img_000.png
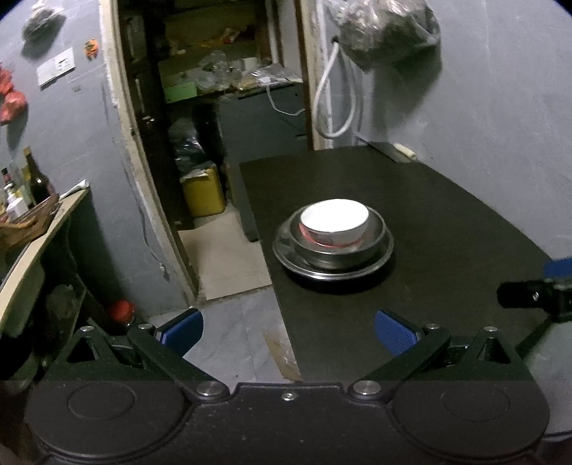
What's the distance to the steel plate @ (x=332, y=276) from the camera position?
30.5 centimeters

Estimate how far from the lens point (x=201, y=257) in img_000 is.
158.4 centimeters

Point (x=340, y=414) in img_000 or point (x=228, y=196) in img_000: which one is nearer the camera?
point (x=340, y=414) in img_000

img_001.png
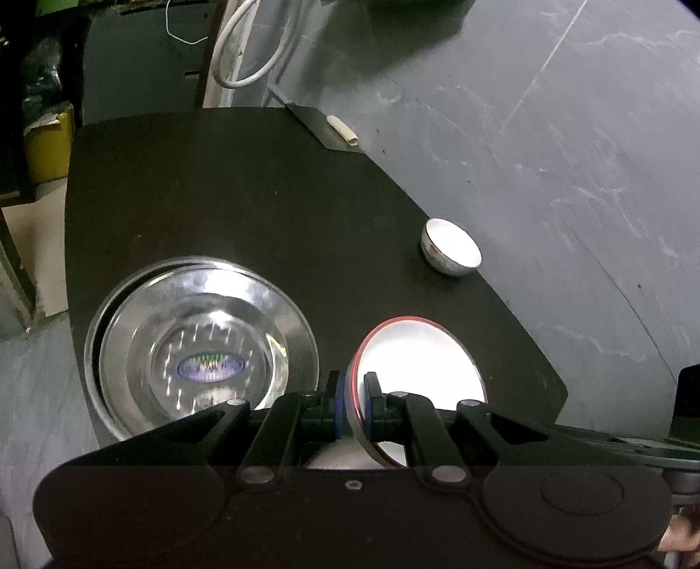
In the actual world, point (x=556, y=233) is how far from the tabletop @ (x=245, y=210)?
38.0 centimeters

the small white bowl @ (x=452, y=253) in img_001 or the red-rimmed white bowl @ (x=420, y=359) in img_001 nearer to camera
the red-rimmed white bowl

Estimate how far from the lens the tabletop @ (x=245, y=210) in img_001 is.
34.6 centimeters

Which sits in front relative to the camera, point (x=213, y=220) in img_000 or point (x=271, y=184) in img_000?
point (x=271, y=184) in img_000

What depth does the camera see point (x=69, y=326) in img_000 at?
72.0 centimeters

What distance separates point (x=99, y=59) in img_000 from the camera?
56.4 centimeters

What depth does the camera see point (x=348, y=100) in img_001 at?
53.4 centimeters

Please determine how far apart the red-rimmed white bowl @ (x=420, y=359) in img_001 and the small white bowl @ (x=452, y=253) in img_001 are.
26.0 centimeters

